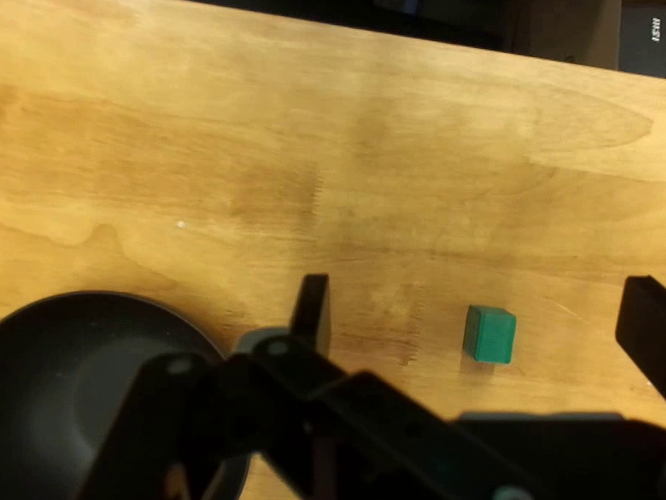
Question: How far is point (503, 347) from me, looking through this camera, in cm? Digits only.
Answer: 34

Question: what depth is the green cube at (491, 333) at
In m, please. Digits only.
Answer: 0.34

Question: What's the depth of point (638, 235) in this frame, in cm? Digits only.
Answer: 37

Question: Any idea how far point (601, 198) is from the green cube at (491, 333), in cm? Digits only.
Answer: 13

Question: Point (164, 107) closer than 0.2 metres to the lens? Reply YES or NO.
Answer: NO

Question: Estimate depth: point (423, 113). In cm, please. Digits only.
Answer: 38

